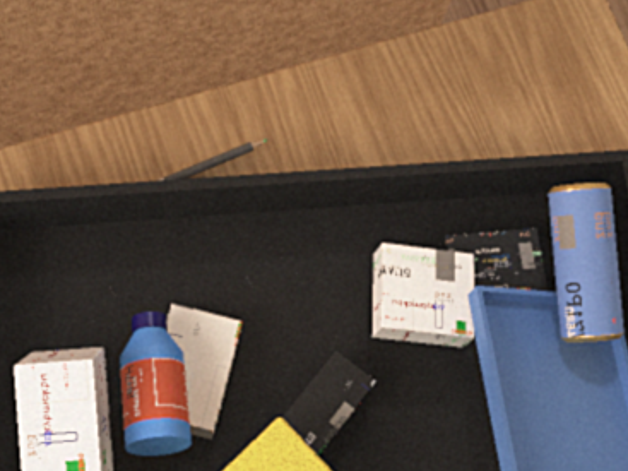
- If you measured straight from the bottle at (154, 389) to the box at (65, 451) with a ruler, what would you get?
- 0.3 feet
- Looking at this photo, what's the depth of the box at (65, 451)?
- 4.0 feet
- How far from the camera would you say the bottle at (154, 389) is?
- 4.2 feet
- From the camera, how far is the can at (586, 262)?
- 4.4 feet
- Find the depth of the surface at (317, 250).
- 4.7 feet
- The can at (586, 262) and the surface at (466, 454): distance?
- 0.7 feet
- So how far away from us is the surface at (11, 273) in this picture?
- 4.6 feet
